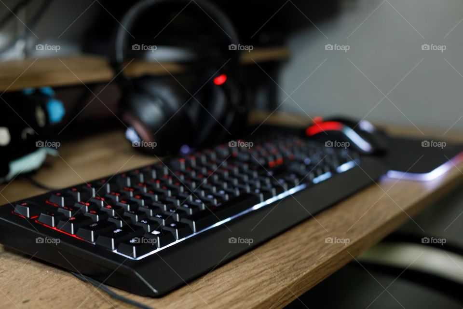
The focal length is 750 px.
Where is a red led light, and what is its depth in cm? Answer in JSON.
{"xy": [323, 127], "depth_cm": 112.4}
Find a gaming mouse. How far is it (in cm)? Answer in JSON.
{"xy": [349, 135], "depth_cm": 108.3}
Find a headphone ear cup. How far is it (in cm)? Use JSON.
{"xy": [157, 114], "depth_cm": 100.3}
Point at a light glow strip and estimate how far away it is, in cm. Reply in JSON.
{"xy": [251, 209], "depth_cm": 81.0}
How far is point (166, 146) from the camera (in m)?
1.02
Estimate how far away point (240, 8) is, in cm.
138.4
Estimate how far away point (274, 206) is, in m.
0.82
